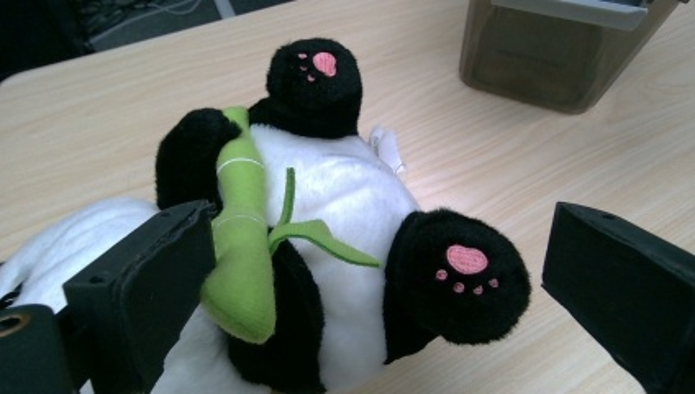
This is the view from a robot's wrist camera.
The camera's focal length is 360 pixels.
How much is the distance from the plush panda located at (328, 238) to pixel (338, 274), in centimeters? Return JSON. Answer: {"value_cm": 1.6}
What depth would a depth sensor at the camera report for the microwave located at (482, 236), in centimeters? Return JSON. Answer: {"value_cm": null}
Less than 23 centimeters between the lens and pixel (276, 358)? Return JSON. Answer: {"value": true}
